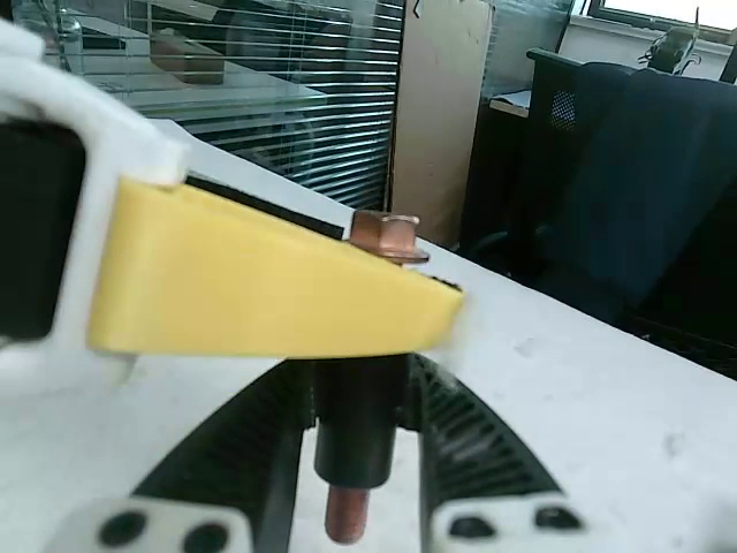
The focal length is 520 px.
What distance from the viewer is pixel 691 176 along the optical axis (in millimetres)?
589

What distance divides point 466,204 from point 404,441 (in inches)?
43.92

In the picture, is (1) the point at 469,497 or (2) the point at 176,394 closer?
(1) the point at 469,497

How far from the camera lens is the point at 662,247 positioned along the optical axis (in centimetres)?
63.1

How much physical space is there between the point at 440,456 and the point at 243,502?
0.034m

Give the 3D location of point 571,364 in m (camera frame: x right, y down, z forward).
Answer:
(0.135, 0.062, 0.370)

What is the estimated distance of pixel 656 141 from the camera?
2.021 feet

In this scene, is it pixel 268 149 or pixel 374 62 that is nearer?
pixel 268 149

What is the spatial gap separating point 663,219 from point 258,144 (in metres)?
0.750

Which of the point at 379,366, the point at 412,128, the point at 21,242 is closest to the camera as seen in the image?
the point at 21,242

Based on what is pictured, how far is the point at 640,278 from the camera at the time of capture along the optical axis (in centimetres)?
65.8

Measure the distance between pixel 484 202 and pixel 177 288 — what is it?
4.424 feet

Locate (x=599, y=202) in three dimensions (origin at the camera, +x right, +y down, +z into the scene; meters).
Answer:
(0.286, -0.098, 0.684)

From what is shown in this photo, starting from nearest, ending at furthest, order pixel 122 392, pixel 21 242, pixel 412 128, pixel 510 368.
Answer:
pixel 21 242
pixel 122 392
pixel 510 368
pixel 412 128

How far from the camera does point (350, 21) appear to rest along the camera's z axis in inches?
44.85

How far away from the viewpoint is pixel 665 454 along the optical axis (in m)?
0.304

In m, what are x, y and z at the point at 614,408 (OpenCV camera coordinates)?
(0.149, 0.084, 0.334)

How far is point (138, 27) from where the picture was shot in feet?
2.748

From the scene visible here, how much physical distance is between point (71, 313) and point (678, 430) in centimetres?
35.2

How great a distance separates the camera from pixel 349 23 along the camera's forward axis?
1.139 meters

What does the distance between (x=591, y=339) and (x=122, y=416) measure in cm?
32.6

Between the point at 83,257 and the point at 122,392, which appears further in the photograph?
the point at 122,392

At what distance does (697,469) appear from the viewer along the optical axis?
29.8 cm
